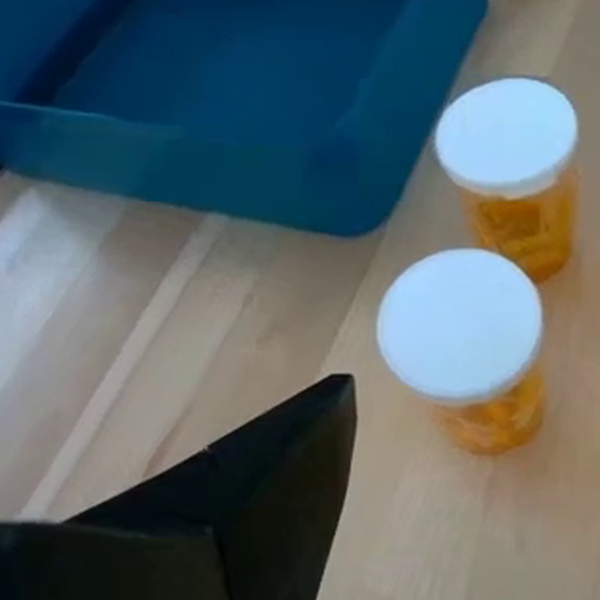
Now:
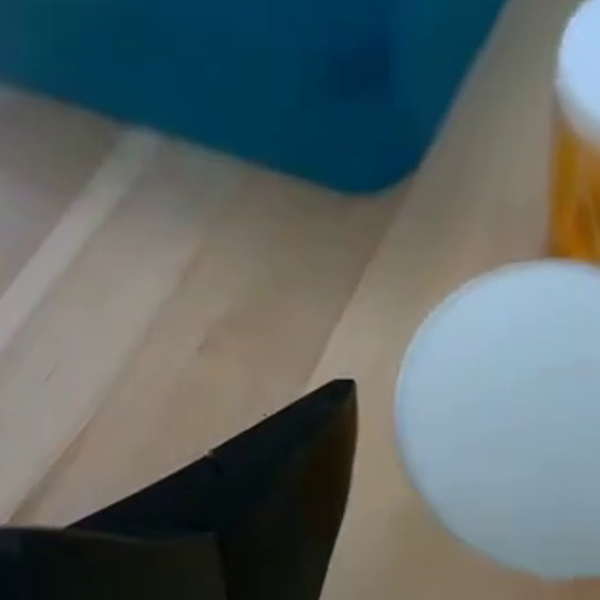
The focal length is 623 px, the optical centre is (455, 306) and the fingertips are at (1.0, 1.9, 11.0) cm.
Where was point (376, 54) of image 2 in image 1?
[342, 150]
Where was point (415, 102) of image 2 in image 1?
[377, 175]
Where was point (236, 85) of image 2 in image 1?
[268, 178]
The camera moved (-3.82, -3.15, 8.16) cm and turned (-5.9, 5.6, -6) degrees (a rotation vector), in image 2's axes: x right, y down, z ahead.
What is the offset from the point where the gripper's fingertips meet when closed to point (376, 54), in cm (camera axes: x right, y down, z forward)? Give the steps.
In image 1: (342, 150)
Lens distortion: small
With the camera's turn undone = (342, 150) rotated by (5.9, -5.6, 6) degrees = (294, 60)
Shift in x = 294 - 376 = -82 px
Pixels from centre = 294 - 455 = -161 px
Depth = (focal length · move right - pixels from centre · move ahead) / shift = (623 · (-3.82) - (-161) · 8.16) / (-82) = (-2379.86 - (-1313.76)) / (-82) = -1066.1 / (-82) = 13.0 cm
Right of the camera = (x - centre x) · depth / focal length = (376 - 455) · 13.0 / 623 = -1.6 cm
Down from the camera = (y - centre y) · depth / focal length = (54 - 306) · 13.0 / 623 = -5.3 cm
From the fingertips = (right, down, depth) - fingertips = (-1.6, -5.3, 13.0) - (1.0, 1.9, 11.0) = (-2.6, -7.2, 2.0) cm
Between the fingers? no
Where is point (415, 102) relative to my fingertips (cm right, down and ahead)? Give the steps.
In image 1: (377, 175)
Lens distortion: small
With the camera's turn undone = (377, 175) rotated by (5.9, -5.6, 6) degrees = (329, 92)
Shift in x = 329 - 415 = -86 px
Pixels from centre = 329 - 455 = -126 px
Depth = (focal length · move right - pixels from centre · move ahead) / shift = (623 · (-3.82) - (-126) · 8.16) / (-86) = (-2379.86 - (-1028.16)) / (-86) = -1351.7 / (-86) = 15.7 cm
Right of the camera = (x - centre x) · depth / focal length = (415 - 455) · 15.7 / 623 = -1.0 cm
Down from the camera = (y - centre y) · depth / focal length = (102 - 306) · 15.7 / 623 = -5.1 cm
From the fingertips = (right, down, depth) - fingertips = (-1.0, -5.1, 15.7) - (1.0, 1.9, 11.0) = (-2.0, -7.0, 4.7) cm
Between the fingers? no
